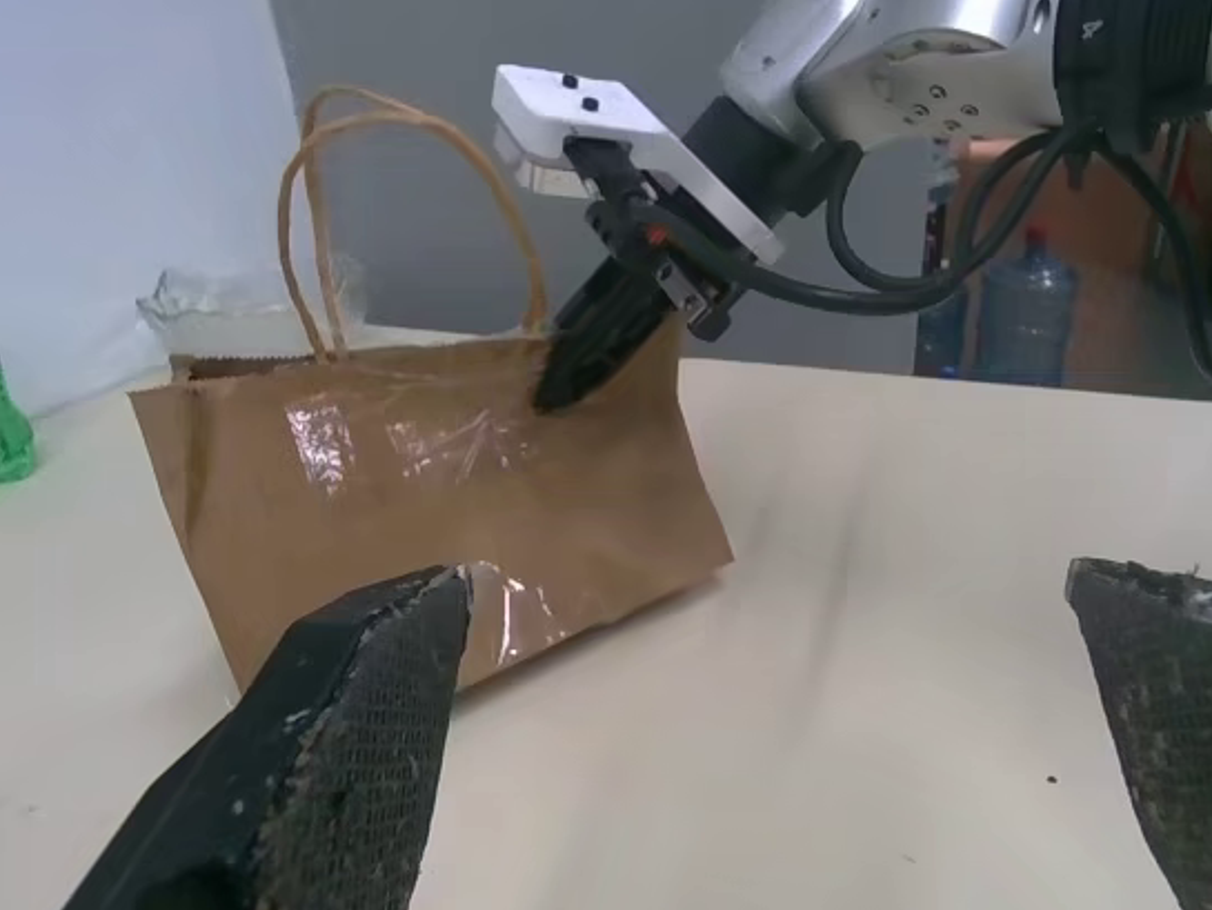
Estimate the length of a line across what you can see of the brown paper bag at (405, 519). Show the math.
Physical span ≈ 20.4 cm
Edges: (188, 556), (697, 471)
Apparent span = √((697 − 188)² + (556 − 471)²) = 516 px
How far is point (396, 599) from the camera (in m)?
0.08
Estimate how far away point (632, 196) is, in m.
0.28
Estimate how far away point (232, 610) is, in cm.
30.1
